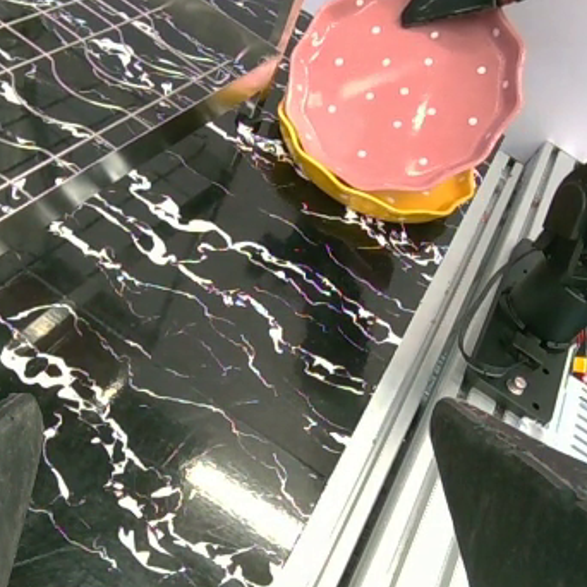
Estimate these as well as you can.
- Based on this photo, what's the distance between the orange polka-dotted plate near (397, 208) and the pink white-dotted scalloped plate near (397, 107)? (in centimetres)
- Looks like 9.5 cm.
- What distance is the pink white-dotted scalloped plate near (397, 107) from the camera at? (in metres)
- The pink white-dotted scalloped plate near (397, 107) sits about 0.578 m away.
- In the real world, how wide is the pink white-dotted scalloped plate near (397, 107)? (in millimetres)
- It measures about 185 mm.
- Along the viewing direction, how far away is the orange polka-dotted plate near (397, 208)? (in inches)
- I'd say 21.8 in.
